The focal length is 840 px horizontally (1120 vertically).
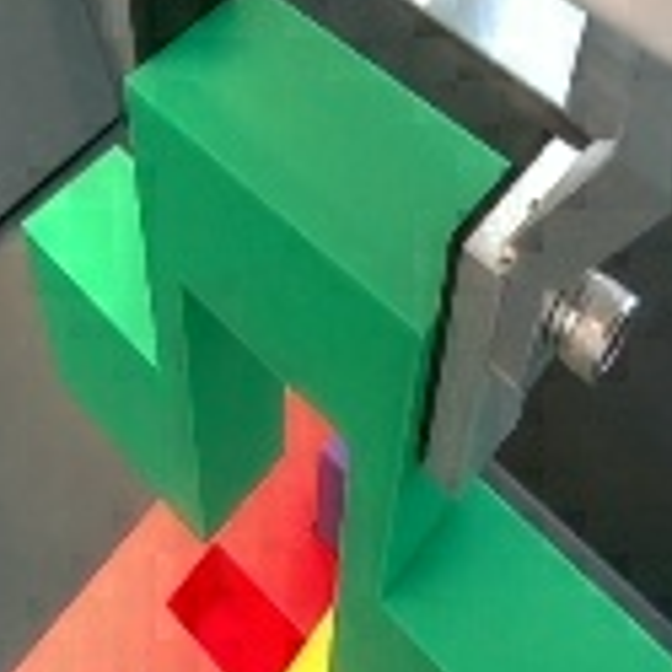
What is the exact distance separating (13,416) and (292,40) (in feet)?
1.258

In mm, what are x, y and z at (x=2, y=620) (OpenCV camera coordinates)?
(-175, 112, 418)

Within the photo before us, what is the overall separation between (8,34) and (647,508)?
1.466 ft

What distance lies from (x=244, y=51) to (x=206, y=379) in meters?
0.057

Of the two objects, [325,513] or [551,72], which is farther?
[551,72]

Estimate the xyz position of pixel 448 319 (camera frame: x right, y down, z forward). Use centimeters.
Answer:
(1.6, -0.1, 12.2)

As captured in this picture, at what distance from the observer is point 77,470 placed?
0.466 metres

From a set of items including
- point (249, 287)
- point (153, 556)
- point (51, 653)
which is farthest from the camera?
point (153, 556)

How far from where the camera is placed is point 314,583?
1.267 ft

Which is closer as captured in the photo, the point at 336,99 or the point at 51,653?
the point at 336,99

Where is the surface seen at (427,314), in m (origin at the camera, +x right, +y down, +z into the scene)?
(0.012, -0.002, 0.117)

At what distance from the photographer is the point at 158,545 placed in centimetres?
38.9

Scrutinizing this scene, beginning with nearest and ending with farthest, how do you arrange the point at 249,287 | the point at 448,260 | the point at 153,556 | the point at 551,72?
the point at 448,260 → the point at 249,287 → the point at 153,556 → the point at 551,72

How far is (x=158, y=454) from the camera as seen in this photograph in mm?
207

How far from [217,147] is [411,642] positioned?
7.7cm

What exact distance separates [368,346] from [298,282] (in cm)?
1.4

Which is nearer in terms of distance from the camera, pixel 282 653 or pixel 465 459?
pixel 465 459

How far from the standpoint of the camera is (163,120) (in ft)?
0.460

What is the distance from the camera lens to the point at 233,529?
0.397 m

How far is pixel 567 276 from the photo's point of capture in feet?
0.360

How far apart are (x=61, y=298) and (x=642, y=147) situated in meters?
0.151

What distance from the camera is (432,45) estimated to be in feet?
1.426

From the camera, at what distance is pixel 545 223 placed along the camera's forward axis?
105 mm
